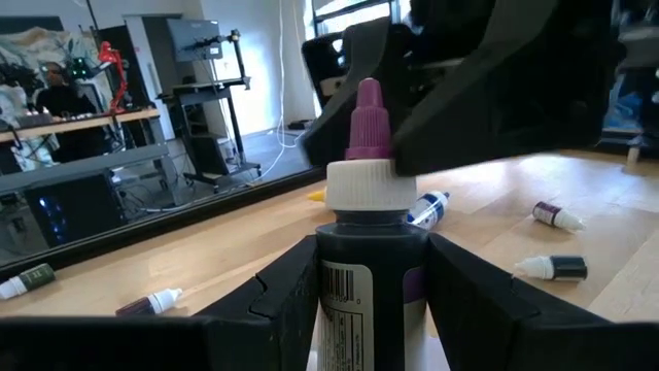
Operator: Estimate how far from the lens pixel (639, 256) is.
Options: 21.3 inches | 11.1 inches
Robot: 11.1 inches
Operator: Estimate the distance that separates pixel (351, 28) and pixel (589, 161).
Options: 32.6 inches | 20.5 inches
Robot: 20.5 inches
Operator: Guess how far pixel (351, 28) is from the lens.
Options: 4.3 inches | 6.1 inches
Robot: 6.1 inches
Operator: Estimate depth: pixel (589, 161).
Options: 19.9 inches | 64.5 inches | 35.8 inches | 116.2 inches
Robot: 19.9 inches
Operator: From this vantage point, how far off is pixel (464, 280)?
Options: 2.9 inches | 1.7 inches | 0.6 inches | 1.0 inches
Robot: 2.9 inches
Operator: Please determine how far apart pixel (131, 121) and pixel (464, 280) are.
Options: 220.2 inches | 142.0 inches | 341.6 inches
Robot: 142.0 inches
